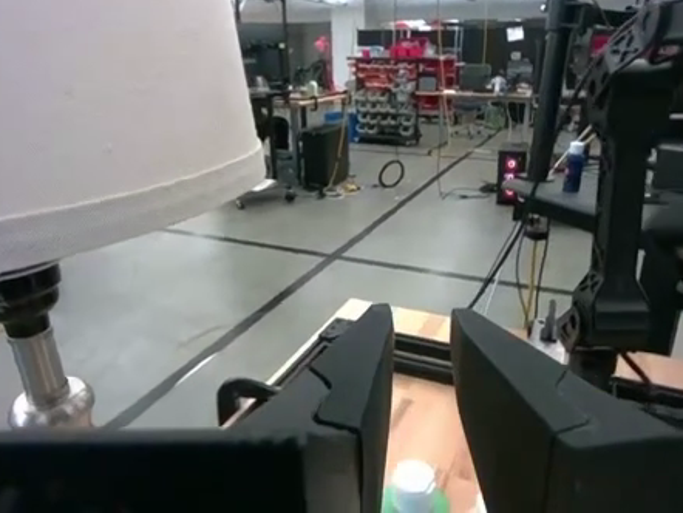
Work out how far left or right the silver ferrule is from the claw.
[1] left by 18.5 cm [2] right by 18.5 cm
1
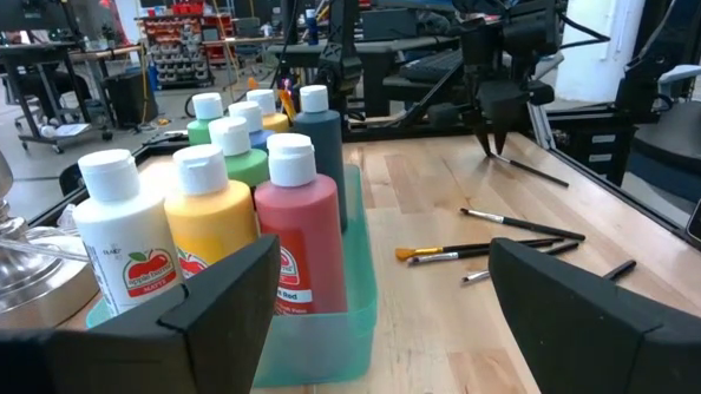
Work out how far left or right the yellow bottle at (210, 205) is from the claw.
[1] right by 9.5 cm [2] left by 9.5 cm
2
